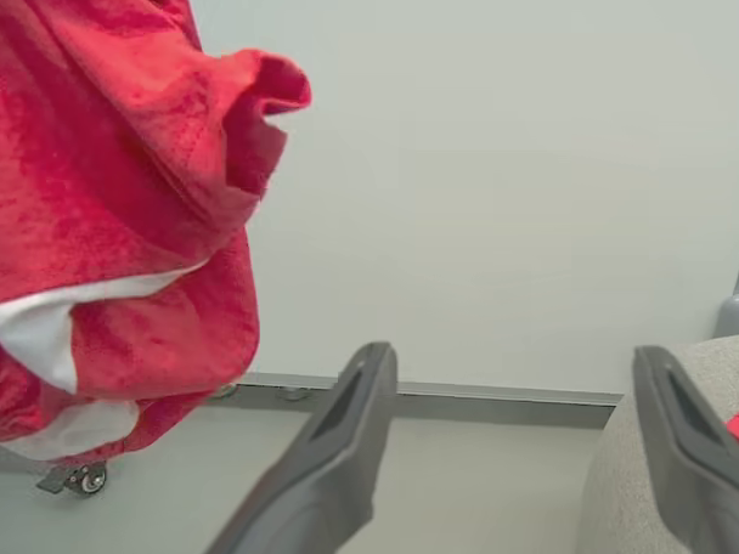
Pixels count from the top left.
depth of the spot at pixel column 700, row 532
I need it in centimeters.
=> 6.9 cm, roughly.
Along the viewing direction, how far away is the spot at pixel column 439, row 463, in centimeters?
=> Estimated at 73.8 cm.
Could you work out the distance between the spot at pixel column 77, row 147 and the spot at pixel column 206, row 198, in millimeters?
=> About 49 mm apart.
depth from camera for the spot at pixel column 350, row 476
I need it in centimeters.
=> The depth is 8.4 cm.
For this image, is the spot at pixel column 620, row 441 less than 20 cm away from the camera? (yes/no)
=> No
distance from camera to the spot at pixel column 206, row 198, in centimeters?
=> The depth is 20.4 cm.
